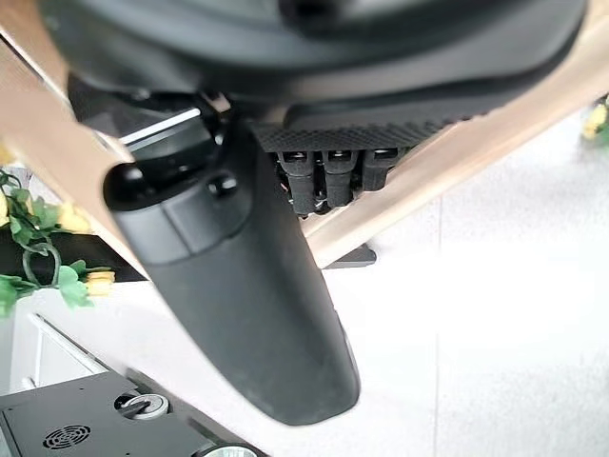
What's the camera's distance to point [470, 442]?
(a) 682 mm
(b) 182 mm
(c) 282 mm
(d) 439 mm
d
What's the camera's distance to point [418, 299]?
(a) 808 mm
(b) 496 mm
b
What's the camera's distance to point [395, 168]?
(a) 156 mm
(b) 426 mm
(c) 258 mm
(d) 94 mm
a
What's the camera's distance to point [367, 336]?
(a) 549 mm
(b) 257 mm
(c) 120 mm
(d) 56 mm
a
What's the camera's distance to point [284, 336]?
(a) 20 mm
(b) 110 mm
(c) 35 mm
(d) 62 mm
d
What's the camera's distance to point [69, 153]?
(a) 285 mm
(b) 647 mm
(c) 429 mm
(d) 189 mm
d
